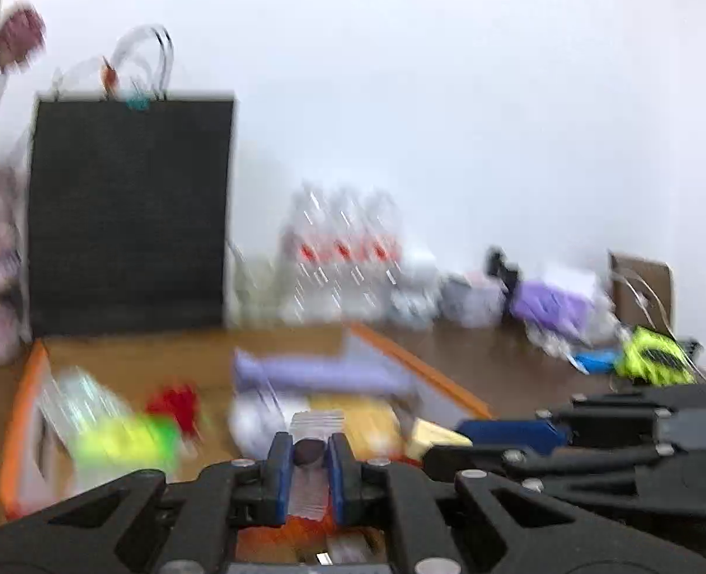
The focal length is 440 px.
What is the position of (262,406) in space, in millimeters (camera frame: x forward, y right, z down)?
(329, -71, 92)

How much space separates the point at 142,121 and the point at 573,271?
0.733m

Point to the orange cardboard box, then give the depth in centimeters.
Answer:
(21, 413), 22.2 centimeters

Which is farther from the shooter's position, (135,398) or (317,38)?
(317,38)

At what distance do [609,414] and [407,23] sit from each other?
733 millimetres

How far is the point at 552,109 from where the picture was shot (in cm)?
89.2

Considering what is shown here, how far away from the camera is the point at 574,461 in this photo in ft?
0.453

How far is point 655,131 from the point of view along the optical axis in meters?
1.151

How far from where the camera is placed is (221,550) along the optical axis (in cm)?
5.9

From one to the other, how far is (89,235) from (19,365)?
0.188 metres

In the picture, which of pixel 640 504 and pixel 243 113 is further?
pixel 243 113

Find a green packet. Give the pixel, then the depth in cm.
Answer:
(126, 442), 22.9 cm

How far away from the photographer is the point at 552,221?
97.0 centimetres

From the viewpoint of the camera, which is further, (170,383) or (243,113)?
(243,113)

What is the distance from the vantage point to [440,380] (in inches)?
14.34

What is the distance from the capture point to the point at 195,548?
0.059 metres

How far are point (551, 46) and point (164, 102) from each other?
0.872 metres

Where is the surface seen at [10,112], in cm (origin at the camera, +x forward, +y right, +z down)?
(43.3, -45.7, -26.0)

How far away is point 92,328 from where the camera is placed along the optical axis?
0.462 meters

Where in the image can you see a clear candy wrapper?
(312, 454)
